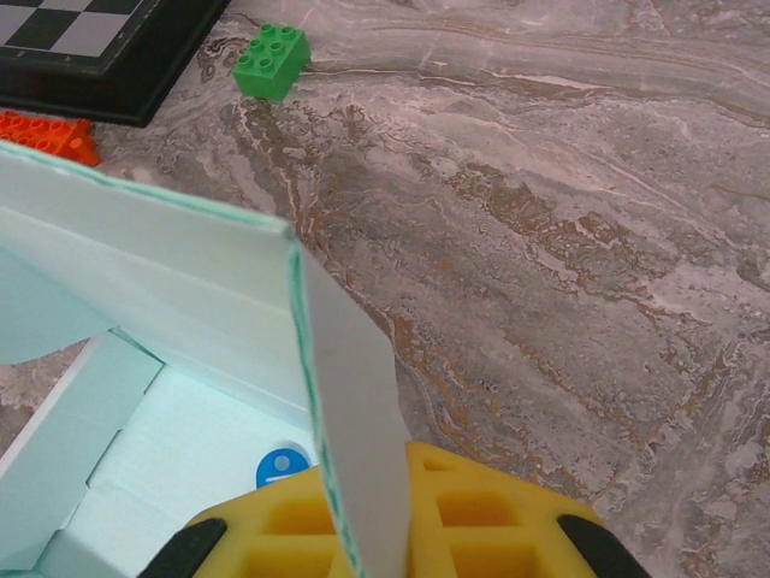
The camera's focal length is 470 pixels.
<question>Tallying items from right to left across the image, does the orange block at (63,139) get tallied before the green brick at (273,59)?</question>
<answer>no</answer>
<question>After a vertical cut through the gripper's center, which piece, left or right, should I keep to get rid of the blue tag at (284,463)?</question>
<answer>right</answer>
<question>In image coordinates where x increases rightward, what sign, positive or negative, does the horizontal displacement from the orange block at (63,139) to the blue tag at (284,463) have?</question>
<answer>positive</answer>
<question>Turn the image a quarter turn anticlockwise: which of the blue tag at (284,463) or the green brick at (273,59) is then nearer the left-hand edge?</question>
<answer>the green brick</answer>
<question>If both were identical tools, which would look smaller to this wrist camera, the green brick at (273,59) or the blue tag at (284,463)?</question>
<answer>the green brick</answer>
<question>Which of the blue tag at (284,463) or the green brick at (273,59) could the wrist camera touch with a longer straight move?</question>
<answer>the green brick</answer>
